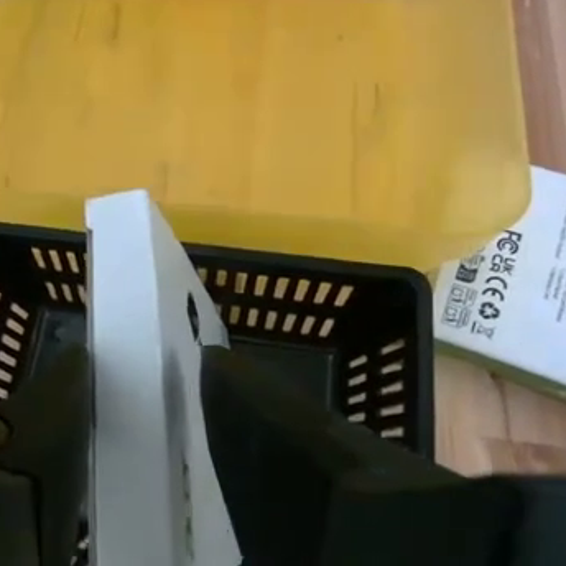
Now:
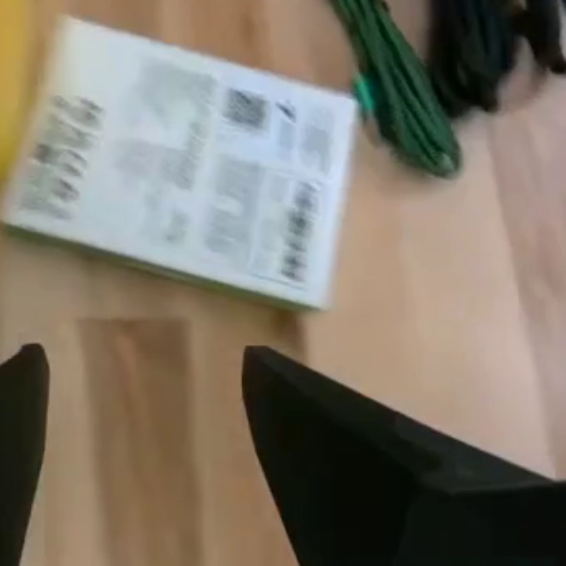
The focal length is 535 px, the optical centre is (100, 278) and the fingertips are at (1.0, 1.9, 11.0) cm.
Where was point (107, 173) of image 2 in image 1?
[532, 299]
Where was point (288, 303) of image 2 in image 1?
out of view
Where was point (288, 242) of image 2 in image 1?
out of view
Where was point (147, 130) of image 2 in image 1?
out of view
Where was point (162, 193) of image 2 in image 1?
out of view
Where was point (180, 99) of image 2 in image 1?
out of view
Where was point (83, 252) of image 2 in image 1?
[499, 372]
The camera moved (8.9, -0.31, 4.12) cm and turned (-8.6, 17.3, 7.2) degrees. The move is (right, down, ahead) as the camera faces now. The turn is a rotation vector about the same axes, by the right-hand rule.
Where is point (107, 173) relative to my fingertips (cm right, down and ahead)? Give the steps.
In image 1: (532, 299)
Lens distortion: small
Corrected for the turn = (532, 299) rotated by (8.6, -17.3, -7.2) degrees = (310, 184)
Parallax in x = 310 - 107 = 203 px
Pixels from centre = 310 - 100 = 210 px
Depth = (focal length * move right - pixels from centre * move ahead) / parallax = (535 * 8.9 - 210 * 4.12) / 203 = (4761.5 - 865.2) / 203 = 3896.3 / 203 = 19.2 cm
Right of the camera = (x - centre x) * depth / focal length = (107 - 100) * 19.2 / 535 = 0.3 cm
Down from the camera = (y - centre y) * depth / focal length = (173 - 278) * 19.2 / 535 = -3.8 cm
From the fingertips = (right, down, depth) - fingertips = (0.3, -3.8, 19.2) - (1.0, 1.9, 11.0) = (-0.7, -5.7, 8.2) cm
Between the fingers? no
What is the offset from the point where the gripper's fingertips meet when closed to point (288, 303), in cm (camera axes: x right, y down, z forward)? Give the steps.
In image 1: out of view, so can't triangulate
Depth ~ 18.5 cm
Right of the camera = (x - centre x) * depth / focal length = (288 - 100) * 18.5 / 535 = 6.5 cm
Down from the camera = (y - centre y) * depth / focal length = (303 - 278) * 18.5 / 535 = 0.9 cm
From the fingertips = (right, down, depth) - fingertips = (6.5, 0.9, 18.5) - (1.0, 1.9, 11.0) = (5.5, -1.0, 7.5) cm
Between the fingers? no
